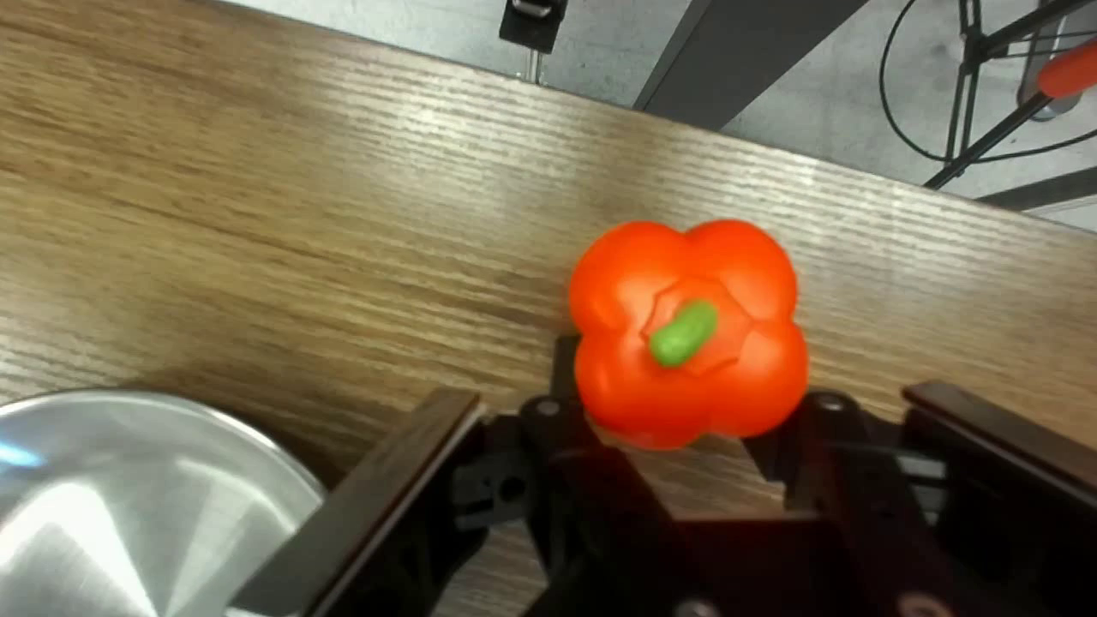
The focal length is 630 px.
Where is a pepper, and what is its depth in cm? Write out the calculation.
Position in the image: (686, 402)
Opposite edges: (579, 341), (796, 323)
Size in pixels = sqrt((796 - 579)**2 + (341 - 323)**2) = 218 px
Real size ~ 4.2 cm
Depth = focal length * real size / size in pixels = 630 * 4.2 / 218 = 12.1 cm
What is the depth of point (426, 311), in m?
0.17
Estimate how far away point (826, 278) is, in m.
0.17
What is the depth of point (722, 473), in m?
0.18
